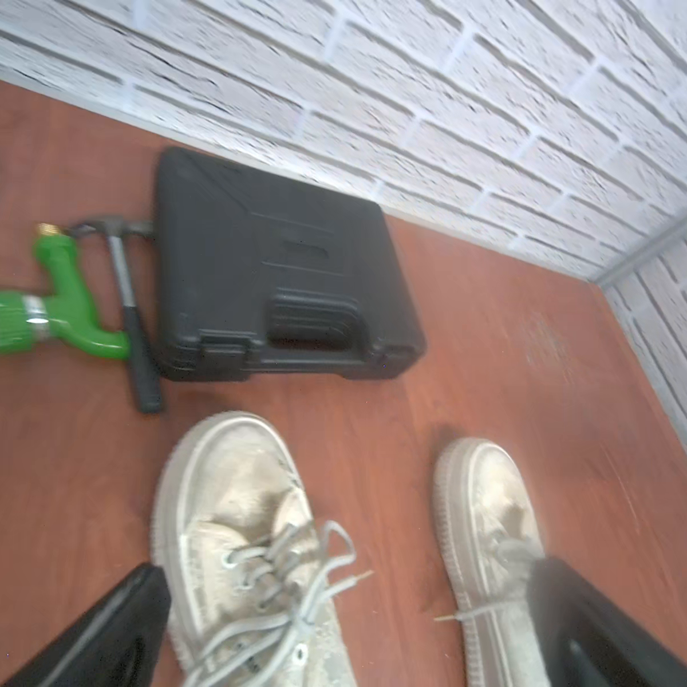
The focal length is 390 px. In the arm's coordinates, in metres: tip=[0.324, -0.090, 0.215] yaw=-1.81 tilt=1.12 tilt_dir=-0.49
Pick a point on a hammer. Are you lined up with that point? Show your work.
Hammer: at (133, 321)
Going straight down, the gripper lands at: (221, 603)
Offset right in the image ~ -0.092 m
Offset up in the image ~ 0.173 m
Image right, in the arm's axes = (cos(yaw), sin(yaw)) = (cos(-1.81), sin(-1.81)) = (-0.237, -0.972)
Image up, in the arm's axes = (-sin(yaw), cos(yaw)) = (0.972, -0.237)
Move = offset right * image right + offset up * image up = -0.092 * (-0.237, -0.972) + 0.173 * (0.972, -0.237) = (0.190, 0.048) m
Target = tip + move = (0.324, -0.090) + (0.190, 0.048) = (0.514, -0.042) m
Distance to move = sqrt(0.190**2 + 0.048**2) = 0.196 m
Lined up (within 0.02 m)? 0.196 >= 0.02, so no
